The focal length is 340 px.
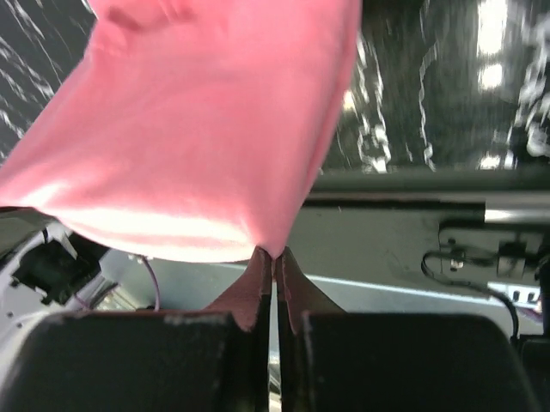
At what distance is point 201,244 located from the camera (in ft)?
0.56

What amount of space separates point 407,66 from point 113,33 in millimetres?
204

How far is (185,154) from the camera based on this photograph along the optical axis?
0.18 metres

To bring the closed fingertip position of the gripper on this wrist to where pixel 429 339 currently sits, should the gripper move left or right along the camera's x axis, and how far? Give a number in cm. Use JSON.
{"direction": "right", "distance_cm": 1.6}

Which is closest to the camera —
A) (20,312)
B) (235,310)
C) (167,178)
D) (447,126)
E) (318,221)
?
(235,310)

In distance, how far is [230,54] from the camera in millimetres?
207

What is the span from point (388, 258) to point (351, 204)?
7.4 centimetres

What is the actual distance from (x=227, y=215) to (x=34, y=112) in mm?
396

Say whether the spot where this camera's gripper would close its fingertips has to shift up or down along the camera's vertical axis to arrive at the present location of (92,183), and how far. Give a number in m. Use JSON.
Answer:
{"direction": "up", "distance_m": 0.034}

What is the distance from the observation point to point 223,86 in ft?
0.64

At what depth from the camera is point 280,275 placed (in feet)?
0.35

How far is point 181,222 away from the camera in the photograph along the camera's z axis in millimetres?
168

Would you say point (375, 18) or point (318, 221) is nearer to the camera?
point (375, 18)

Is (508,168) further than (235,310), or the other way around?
(508,168)

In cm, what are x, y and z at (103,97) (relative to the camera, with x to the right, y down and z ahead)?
(-11.5, -7.4, 21.9)

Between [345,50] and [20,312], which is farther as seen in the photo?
[20,312]

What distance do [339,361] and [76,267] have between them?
1.803 feet

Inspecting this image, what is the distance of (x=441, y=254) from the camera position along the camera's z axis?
0.30 meters

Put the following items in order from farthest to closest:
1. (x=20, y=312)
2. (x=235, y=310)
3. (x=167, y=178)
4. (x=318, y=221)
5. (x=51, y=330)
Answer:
(x=20, y=312), (x=318, y=221), (x=167, y=178), (x=235, y=310), (x=51, y=330)

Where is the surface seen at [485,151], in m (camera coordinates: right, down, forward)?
(0.137, -0.038, 0.220)

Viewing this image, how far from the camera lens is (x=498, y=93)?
7.55 inches

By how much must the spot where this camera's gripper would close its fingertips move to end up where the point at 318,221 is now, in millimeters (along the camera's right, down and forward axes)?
(42, -8, 192)

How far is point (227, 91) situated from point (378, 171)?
138mm

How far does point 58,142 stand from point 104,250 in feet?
1.25

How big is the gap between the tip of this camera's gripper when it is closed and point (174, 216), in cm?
5.6

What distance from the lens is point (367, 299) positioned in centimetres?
41.1

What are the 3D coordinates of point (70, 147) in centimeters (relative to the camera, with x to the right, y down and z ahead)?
(-12.7, -3.8, 20.4)
